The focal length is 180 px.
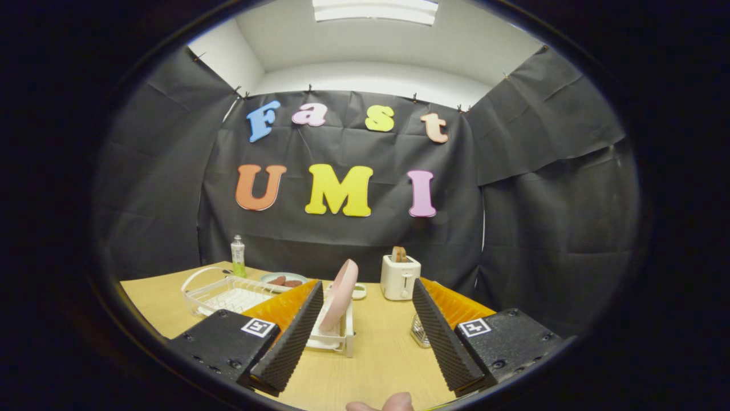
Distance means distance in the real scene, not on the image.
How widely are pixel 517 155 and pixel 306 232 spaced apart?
123.8cm

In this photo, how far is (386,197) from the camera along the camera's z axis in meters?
1.00

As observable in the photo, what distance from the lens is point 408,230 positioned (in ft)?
3.25

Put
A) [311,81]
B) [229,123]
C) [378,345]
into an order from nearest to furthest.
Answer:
[378,345] → [229,123] → [311,81]

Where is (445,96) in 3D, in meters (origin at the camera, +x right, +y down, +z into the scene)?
(0.631, -1.088, 1.150)

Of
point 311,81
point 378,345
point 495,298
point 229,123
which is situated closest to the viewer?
point 378,345

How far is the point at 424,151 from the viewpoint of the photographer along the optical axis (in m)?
1.07

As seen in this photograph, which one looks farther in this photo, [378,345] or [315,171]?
[315,171]

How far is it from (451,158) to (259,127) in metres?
1.27

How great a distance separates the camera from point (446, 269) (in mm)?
980

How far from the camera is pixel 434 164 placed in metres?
1.05

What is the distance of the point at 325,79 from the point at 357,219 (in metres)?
1.22

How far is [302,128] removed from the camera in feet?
3.13

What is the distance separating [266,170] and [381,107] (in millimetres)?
866

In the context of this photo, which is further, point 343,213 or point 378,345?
point 343,213

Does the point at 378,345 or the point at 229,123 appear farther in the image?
the point at 229,123

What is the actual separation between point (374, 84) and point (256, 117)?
0.91 m

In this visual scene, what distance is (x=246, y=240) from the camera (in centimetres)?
84.3

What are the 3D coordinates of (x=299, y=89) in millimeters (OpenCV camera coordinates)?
(-519, -1007, 978)

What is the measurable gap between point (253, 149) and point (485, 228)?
1.54m

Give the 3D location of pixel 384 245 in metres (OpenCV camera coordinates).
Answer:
(0.077, 0.212, 0.960)

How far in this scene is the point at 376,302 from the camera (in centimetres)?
57.3

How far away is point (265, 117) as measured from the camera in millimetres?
913
